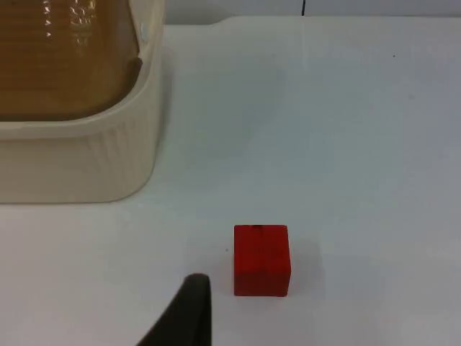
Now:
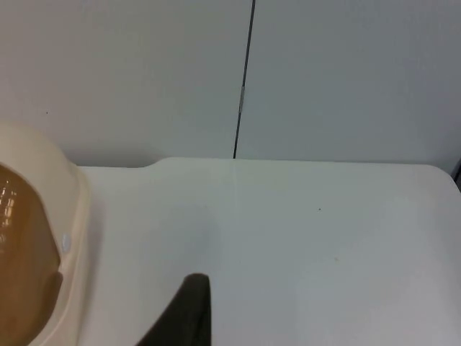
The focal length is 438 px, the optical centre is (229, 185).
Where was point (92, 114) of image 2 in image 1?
out of view
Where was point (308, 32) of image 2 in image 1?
out of view
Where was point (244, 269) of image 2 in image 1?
[314, 105]
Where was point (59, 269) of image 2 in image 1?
[139, 56]
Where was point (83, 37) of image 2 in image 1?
out of view
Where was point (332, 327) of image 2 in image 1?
[405, 151]
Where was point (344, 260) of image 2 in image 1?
[420, 99]
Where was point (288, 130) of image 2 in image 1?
out of view
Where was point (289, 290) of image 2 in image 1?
[360, 122]
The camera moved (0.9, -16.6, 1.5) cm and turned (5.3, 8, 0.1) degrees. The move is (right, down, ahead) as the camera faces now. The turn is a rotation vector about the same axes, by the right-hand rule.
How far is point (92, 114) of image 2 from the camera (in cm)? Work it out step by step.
Same point in image 1: out of view, so can't triangulate
Depth by eye ≈ 67.0 cm
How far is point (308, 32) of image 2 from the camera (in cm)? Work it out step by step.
Same point in image 1: out of view, so can't triangulate
Depth by eye ≈ 58.2 cm
